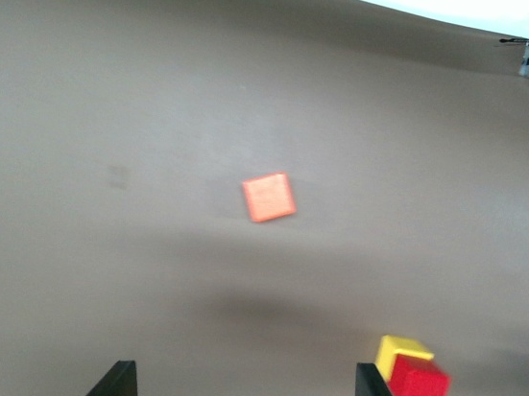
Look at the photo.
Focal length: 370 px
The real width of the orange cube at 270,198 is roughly 5.5cm.
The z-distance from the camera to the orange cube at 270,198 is 43.9cm.
